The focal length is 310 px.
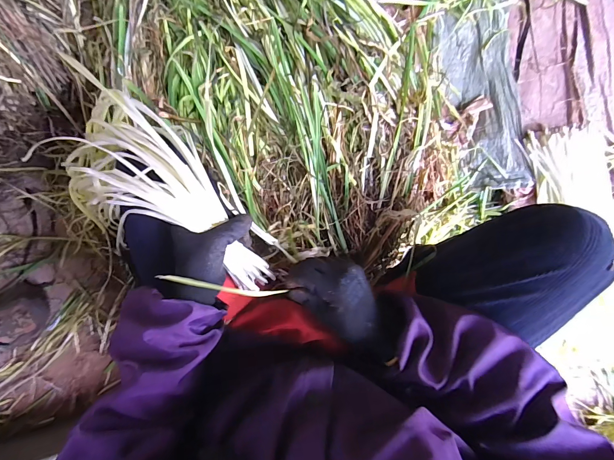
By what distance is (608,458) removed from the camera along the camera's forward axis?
0.915ft

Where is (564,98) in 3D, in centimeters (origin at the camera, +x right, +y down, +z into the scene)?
(60.2, -30.7, 74.3)

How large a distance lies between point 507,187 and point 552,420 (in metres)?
0.549

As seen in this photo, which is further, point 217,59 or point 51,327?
point 51,327

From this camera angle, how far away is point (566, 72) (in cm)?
74.2

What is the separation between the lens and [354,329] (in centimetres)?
33.8

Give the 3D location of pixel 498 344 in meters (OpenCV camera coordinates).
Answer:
(0.203, 0.122, 0.330)

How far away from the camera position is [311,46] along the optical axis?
458 millimetres

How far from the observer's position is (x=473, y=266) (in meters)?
0.386

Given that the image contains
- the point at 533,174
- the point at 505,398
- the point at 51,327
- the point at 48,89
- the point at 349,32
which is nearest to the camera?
the point at 505,398

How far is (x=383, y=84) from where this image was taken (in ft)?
1.511

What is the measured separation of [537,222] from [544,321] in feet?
0.351

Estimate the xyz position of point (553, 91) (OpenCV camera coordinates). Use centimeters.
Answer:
(57.7, -32.5, 74.4)

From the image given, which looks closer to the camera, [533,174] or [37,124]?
[37,124]

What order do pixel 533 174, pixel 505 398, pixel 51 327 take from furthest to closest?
pixel 533 174
pixel 51 327
pixel 505 398

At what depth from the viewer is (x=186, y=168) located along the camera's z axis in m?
0.351

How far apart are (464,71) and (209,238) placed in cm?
70.7

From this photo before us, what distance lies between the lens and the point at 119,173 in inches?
13.40

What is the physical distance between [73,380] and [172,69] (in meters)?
0.668

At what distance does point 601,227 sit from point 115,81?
26.00 inches

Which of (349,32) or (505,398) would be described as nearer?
(505,398)

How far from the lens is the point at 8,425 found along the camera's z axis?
0.616 metres

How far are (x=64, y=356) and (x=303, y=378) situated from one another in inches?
24.68
